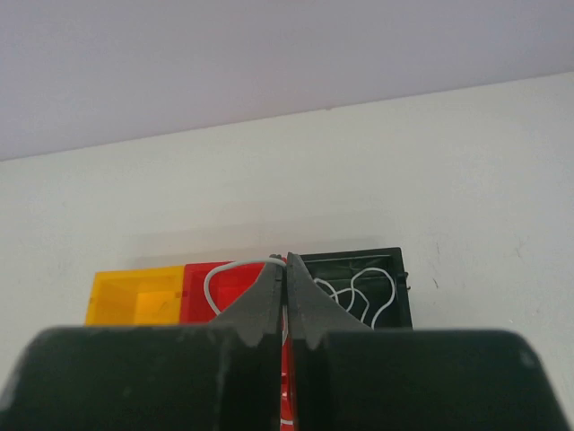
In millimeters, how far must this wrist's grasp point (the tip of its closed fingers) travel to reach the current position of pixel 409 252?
324

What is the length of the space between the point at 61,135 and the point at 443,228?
2.125ft

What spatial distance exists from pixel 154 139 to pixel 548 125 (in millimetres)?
605

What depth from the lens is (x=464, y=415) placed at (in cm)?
2.9

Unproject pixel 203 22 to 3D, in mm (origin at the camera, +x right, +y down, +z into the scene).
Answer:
(-103, -238, 423)

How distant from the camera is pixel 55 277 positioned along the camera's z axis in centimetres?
53.7

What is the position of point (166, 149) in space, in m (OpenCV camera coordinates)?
(-0.208, -0.119, 0.598)

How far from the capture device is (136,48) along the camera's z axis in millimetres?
455

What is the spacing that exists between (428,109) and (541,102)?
14.9cm

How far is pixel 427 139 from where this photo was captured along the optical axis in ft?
1.628

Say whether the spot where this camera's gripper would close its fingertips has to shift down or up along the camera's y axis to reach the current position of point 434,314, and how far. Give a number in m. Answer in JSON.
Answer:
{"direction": "down", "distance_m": 0.092}

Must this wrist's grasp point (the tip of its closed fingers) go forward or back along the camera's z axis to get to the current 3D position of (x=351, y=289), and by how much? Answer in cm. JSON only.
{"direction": "forward", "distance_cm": 27.0}

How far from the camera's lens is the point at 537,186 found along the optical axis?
0.437 meters

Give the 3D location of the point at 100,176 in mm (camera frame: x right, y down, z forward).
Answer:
(-328, -74, 608)

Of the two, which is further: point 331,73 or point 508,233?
point 331,73

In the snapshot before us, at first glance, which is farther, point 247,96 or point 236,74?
point 247,96

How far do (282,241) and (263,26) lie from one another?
27.1 centimetres

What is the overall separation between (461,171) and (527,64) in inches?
7.04

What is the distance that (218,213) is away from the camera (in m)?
0.521

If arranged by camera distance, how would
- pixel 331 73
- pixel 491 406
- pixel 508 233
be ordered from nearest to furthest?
pixel 491 406 < pixel 508 233 < pixel 331 73

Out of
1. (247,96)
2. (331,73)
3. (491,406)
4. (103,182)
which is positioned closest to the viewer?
(491,406)

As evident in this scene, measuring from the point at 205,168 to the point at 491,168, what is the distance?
414mm

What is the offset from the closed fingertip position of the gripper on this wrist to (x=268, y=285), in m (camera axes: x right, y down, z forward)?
(-0.004, 0.003, -0.043)

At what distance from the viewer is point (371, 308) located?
0.401 m

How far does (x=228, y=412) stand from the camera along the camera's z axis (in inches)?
1.41

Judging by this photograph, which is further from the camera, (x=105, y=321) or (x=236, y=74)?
(x=236, y=74)

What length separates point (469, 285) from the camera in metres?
0.404
